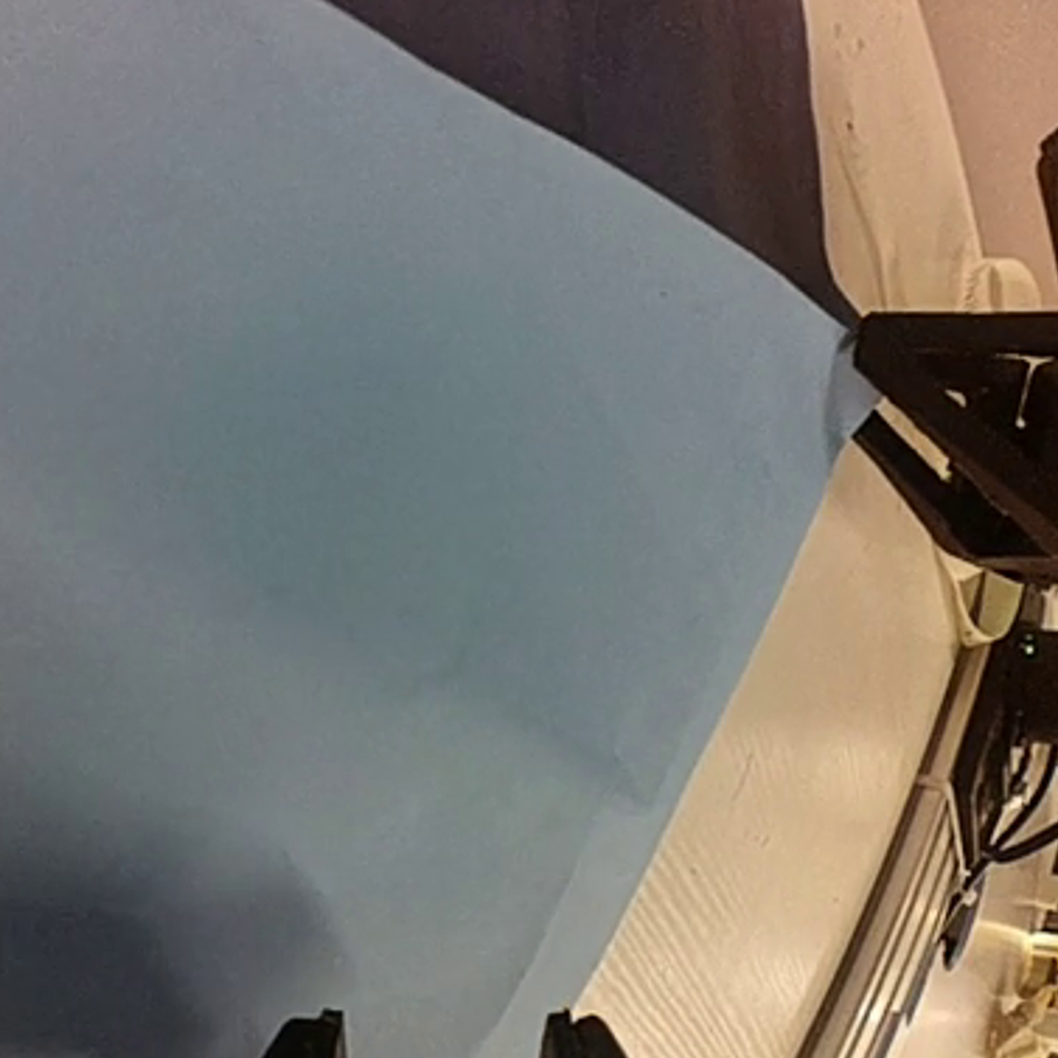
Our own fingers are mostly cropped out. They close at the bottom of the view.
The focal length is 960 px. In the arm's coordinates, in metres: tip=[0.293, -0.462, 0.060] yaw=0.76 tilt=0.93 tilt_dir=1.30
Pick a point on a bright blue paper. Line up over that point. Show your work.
Bright blue paper: pixel (195, 506)
Where the gripper would land: (202, 929)
Gap right in the image ≈ -0.002 m
Gap up in the image ≈ 0.059 m
Image right, in the arm's axes = (cos(yaw), sin(yaw)) = (cos(0.76), sin(0.76)) = (0.725, 0.689)
Image up, in the arm's axes = (-sin(yaw), cos(yaw)) = (-0.689, 0.725)
Move = gap right × image right + gap up × image up = -0.002 × (0.725, 0.689) + 0.059 × (-0.689, 0.725) = (-0.042, 0.041) m
Goal = tip + move = (0.293, -0.462) + (-0.042, 0.041) = (0.251, -0.421) m
Distance to move = √((-0.042)² + 0.041²) = 0.059 m
Lined up before the move (within 0.02 m)? 0.059 ≥ 0.02, so no
